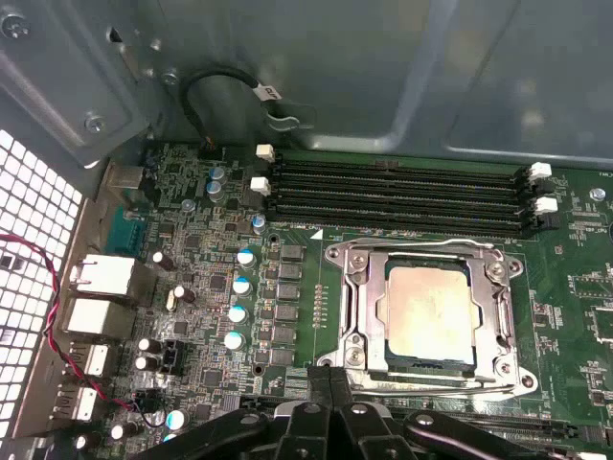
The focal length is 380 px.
Depth of pixel [248, 196] from the viewer?
A: 421 mm
B: 206 mm
Answer: B
Is pixel [449, 269] further away from the camera than pixel [402, 64]?
A: No
B: Yes
Answer: B
the depth at pixel [251, 306]?
A: 643 mm
B: 348 mm
C: 102 mm
D: 188 mm
Answer: D
